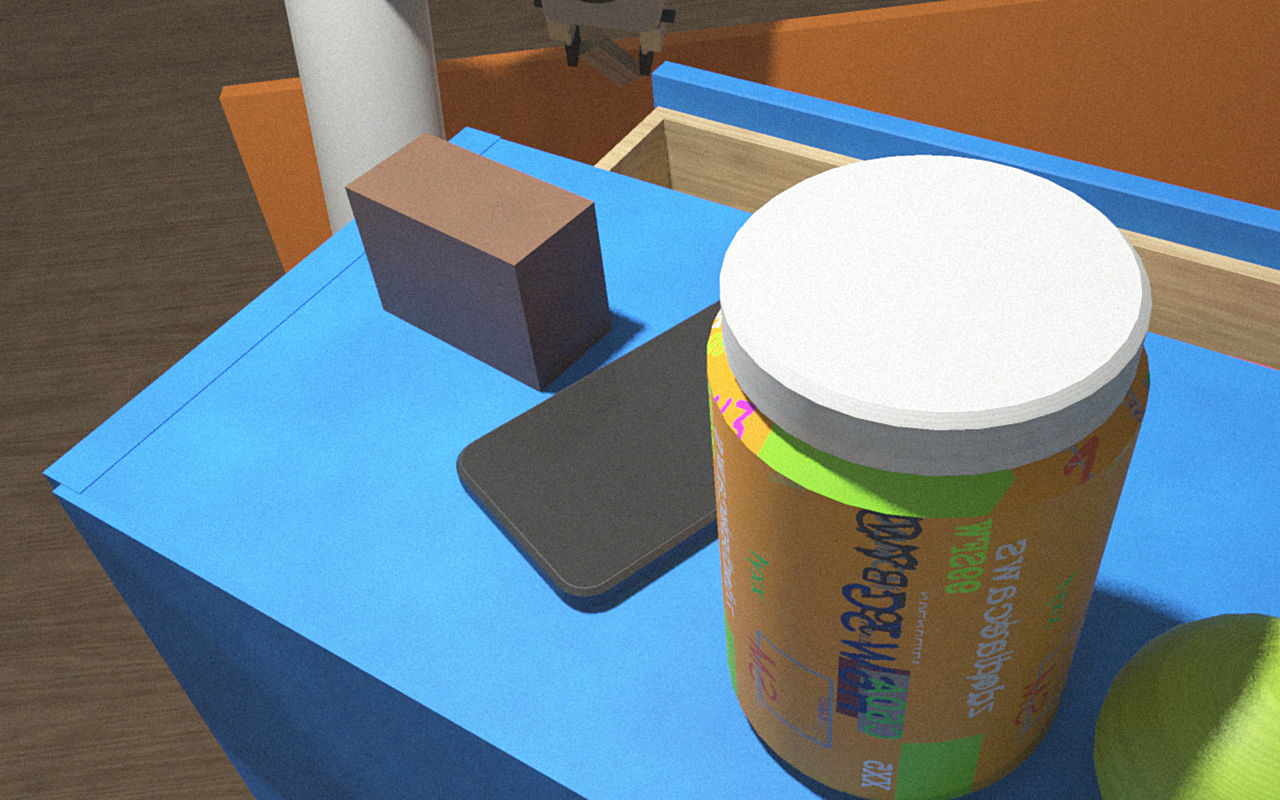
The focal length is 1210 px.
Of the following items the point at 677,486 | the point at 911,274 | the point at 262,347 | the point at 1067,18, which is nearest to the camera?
the point at 911,274

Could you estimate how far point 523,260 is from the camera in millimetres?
352

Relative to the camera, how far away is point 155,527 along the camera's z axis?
1.182ft

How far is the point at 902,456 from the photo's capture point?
0.649 ft

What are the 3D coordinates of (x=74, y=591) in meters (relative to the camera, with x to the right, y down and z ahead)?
(-0.932, 0.316, 1.999)

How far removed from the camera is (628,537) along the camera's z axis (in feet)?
1.09

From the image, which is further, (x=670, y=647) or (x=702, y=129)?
(x=702, y=129)

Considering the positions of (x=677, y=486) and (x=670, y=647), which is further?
(x=677, y=486)

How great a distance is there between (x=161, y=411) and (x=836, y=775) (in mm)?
248

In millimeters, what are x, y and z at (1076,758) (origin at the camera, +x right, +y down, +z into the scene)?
(102, 84, 283)

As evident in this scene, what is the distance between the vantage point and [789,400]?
0.20 meters

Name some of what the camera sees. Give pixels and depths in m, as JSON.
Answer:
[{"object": "block", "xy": [484, 258], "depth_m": 0.358}]

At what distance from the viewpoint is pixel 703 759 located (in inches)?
11.48

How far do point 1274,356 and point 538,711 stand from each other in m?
0.33

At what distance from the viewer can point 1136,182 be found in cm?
46.8

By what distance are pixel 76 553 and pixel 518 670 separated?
1.98 meters

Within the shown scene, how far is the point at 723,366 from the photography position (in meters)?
0.23

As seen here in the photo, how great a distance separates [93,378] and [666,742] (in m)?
2.34
